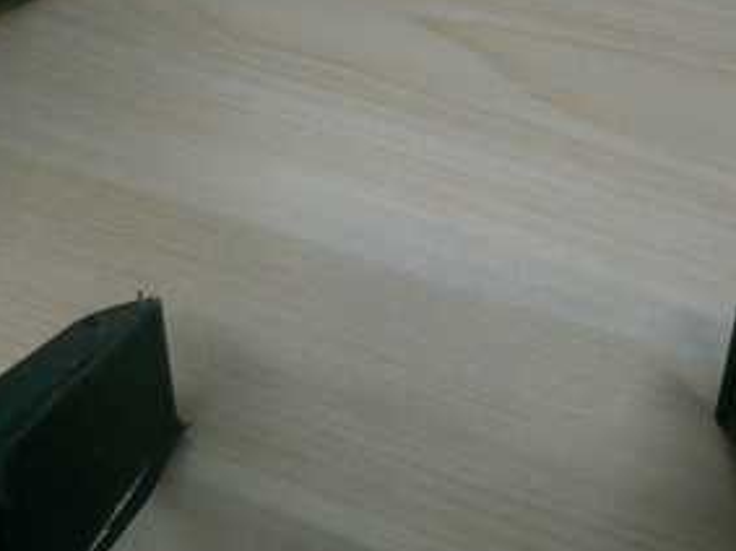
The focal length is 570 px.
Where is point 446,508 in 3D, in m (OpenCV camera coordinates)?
(0.012, 0.037, 0.088)

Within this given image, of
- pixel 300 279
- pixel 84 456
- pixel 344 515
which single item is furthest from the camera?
pixel 300 279

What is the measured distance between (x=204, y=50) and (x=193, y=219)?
5.0cm

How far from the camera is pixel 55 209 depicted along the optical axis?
0.12m

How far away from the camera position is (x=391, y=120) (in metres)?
0.13

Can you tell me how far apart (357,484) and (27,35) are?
13.8 cm

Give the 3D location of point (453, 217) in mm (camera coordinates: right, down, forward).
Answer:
(17, -12, 113)

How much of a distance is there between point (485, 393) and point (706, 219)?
0.06 meters

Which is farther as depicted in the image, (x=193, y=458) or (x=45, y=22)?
(x=45, y=22)

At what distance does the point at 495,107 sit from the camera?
0.415ft

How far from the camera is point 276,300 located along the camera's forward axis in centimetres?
10.7

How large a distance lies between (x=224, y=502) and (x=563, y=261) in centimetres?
7.4

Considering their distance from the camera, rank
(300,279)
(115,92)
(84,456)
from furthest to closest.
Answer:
(115,92)
(300,279)
(84,456)

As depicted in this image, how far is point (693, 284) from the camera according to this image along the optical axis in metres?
0.10

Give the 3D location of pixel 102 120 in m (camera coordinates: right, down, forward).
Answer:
(-0.060, -0.035, 0.131)

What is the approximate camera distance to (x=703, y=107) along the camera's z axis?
12.4cm

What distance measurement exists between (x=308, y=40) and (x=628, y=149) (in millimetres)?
80

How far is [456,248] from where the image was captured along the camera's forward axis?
11.0 cm

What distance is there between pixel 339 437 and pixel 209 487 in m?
0.02

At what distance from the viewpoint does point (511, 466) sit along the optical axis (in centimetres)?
9.1

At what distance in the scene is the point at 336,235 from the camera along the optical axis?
0.370 feet

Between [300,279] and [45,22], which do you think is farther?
[45,22]

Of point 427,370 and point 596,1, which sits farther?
point 596,1
